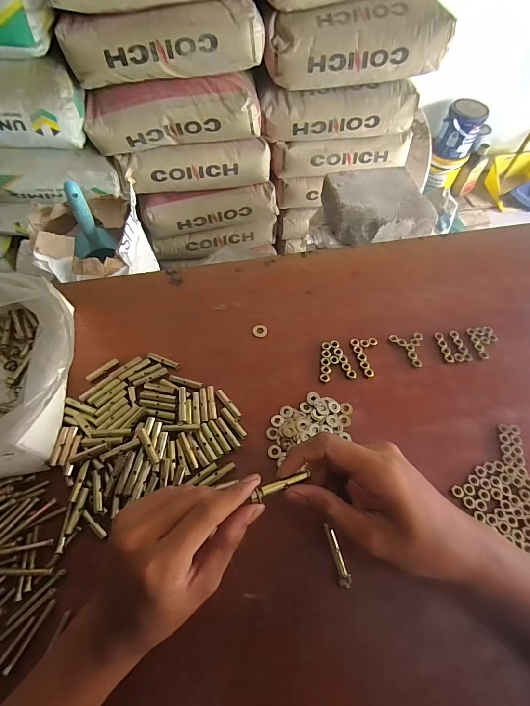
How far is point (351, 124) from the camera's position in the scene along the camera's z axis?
0.87m

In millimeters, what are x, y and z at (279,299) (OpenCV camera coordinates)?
(19, -68, 426)

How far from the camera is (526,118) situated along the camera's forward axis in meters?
1.52

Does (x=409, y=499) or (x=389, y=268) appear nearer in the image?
(x=409, y=499)

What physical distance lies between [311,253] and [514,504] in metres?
0.36

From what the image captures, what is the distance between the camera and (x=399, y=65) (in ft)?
2.54

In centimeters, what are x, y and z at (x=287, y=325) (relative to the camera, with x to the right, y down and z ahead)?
(2.8, -3.3, 40.6)

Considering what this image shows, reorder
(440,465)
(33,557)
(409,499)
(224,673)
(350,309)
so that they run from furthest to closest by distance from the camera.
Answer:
1. (350,309)
2. (440,465)
3. (33,557)
4. (224,673)
5. (409,499)

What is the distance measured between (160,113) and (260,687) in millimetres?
977

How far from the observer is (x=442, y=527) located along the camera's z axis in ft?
0.73

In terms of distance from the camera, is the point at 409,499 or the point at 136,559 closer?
the point at 136,559

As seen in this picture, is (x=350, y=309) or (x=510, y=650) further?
(x=350, y=309)

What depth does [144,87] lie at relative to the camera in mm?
745

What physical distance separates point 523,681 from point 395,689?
100 millimetres

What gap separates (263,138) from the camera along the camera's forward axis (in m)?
0.88

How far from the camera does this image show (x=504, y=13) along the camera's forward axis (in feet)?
4.53

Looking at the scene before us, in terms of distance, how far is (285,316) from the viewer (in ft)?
1.35

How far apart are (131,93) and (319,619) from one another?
0.99 meters

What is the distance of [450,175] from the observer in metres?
1.53

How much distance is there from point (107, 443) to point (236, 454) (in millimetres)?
119

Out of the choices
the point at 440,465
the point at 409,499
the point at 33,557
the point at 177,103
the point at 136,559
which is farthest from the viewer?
the point at 177,103

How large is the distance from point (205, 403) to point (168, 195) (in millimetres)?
825

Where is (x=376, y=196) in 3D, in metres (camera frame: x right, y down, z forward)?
(0.245, -0.346, 0.741)
